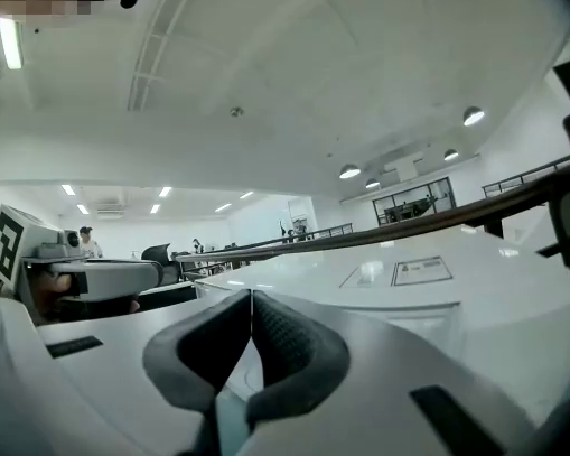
From the lens, the surface at (x=246, y=84) is about 2.16 metres away.
The scene depth at the surface at (x=349, y=101) is 3.05 metres.
Seen from the camera, the surface at (x=288, y=163) lies at a depth of 4.36 metres.
Weighing the surface at (x=358, y=80) against the surface at (x=131, y=145) for camera distance, the nearer is the surface at (x=131, y=145).
The camera is separated from the surface at (x=254, y=138) by 3.47 metres.
Relative to the camera, the surface at (x=265, y=120) sits at a depth of 3.12 metres.
The straight-line distance between the surface at (x=265, y=120) and the surface at (x=131, y=145) is 2.62 metres.
